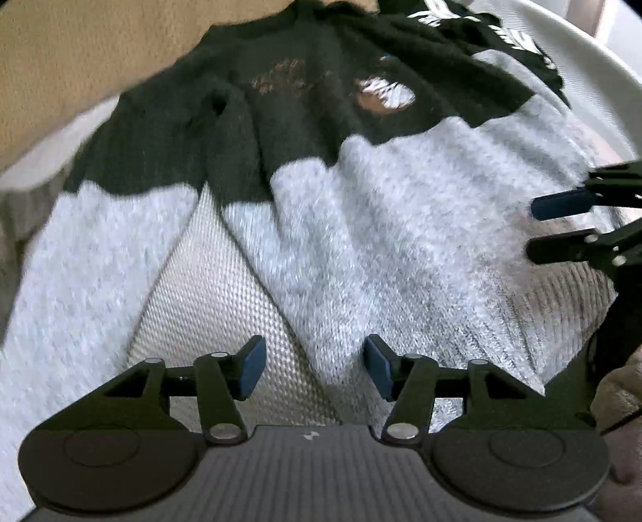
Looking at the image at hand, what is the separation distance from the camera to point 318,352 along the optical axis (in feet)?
0.494

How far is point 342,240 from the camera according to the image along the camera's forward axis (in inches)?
7.25

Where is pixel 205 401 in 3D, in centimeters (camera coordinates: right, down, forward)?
(-3.0, 3.6, 6.9)

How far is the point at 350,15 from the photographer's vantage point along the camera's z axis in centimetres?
38.2

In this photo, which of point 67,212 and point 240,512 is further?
point 67,212

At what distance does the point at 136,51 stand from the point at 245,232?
39.5 centimetres

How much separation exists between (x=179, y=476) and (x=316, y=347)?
0.370 feet

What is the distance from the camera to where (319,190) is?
205 mm

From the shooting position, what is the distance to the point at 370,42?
14.33 inches

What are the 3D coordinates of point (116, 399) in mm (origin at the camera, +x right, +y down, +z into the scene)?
(-55, 36, 61)

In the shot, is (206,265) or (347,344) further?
(206,265)

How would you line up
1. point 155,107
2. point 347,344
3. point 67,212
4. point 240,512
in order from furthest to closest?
point 155,107 > point 67,212 > point 347,344 > point 240,512

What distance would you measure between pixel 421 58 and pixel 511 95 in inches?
5.15

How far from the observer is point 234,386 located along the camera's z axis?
0.093 m

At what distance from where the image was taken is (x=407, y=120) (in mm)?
278

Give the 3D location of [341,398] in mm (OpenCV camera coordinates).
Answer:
(10, 67, 139)

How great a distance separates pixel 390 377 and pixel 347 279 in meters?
0.080

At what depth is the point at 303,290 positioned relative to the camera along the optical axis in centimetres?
17.3

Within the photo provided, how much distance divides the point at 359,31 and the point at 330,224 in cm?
38.5

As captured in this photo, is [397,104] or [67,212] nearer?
[67,212]

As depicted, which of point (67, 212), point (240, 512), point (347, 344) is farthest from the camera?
point (67, 212)

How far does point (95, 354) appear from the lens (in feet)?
0.502

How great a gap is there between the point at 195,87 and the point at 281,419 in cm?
32.4
